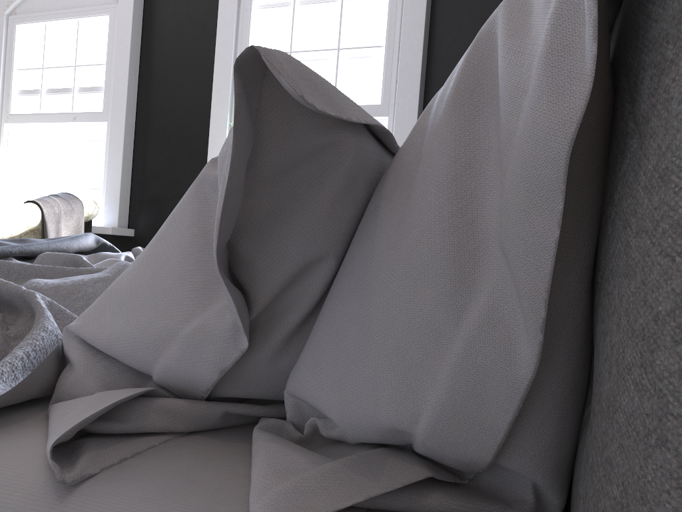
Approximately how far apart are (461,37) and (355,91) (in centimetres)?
89

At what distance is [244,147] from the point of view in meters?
0.51

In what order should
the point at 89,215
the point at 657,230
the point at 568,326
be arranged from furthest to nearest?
the point at 89,215
the point at 568,326
the point at 657,230

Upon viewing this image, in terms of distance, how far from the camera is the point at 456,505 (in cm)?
51

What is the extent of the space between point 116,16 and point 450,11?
3.15m

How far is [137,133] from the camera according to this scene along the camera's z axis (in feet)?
18.3

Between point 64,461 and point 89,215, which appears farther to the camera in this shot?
point 89,215

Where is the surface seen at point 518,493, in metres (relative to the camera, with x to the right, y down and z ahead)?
(0.16, 0.21, 0.54)

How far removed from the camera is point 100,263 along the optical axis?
1.81 meters

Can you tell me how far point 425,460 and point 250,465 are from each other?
176 millimetres

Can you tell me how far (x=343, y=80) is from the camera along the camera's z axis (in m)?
4.70

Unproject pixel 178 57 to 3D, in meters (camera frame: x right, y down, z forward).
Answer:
(-1.48, -1.92, 5.40)

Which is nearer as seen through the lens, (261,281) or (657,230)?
(657,230)

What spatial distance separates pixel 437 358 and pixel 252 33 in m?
5.04

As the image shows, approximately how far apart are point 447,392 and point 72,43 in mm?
6369

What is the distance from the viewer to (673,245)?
303 millimetres

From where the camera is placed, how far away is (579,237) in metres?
0.44

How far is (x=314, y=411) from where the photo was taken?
0.64m

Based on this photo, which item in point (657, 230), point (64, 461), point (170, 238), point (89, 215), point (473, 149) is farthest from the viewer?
point (89, 215)

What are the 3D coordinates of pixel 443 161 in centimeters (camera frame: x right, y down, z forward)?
(9, -9, 51)

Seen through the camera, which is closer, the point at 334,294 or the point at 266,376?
the point at 334,294

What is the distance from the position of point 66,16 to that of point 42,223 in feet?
8.91

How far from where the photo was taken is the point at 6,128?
610 cm
